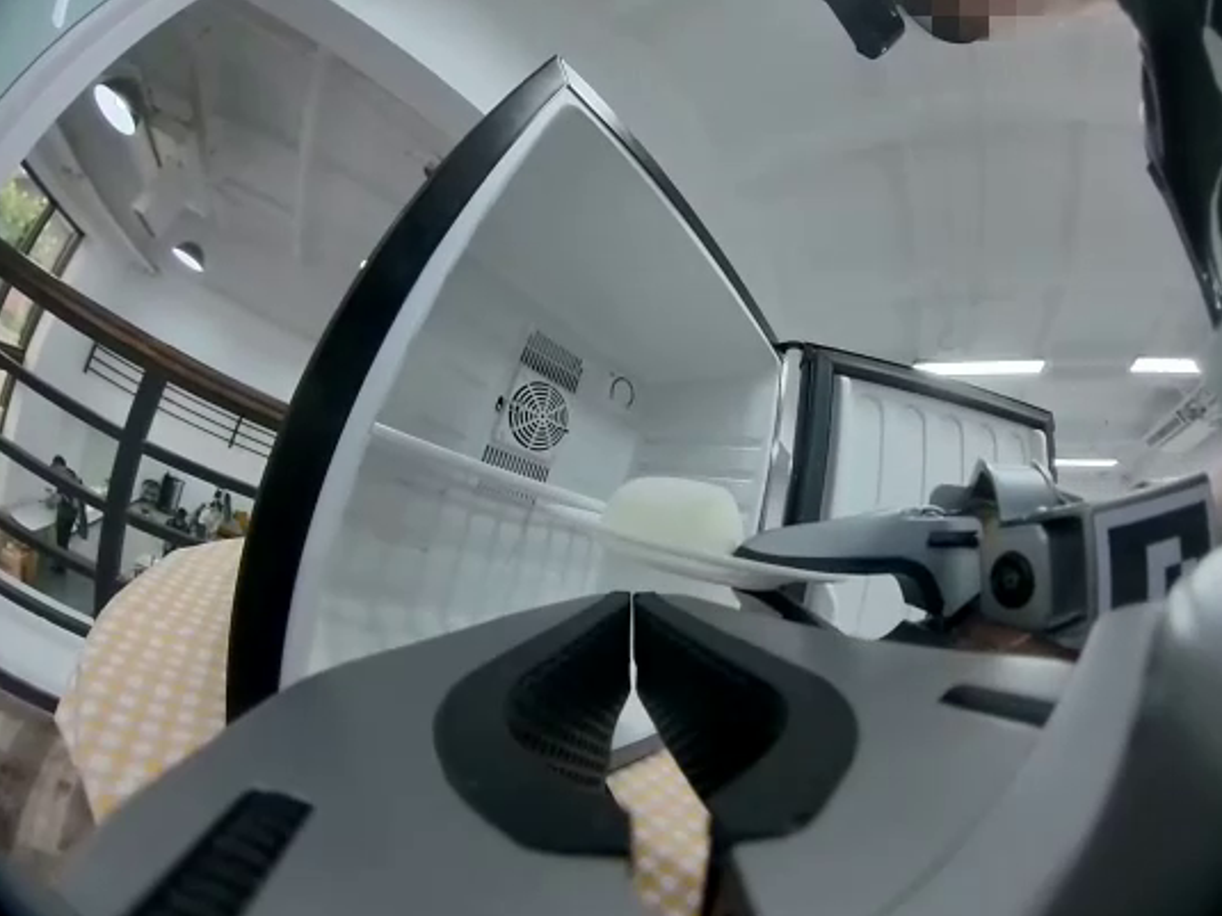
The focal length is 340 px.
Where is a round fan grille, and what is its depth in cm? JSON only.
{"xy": [535, 412], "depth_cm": 39.8}
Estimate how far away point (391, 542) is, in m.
0.288
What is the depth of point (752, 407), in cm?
41.5
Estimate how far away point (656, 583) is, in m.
0.410
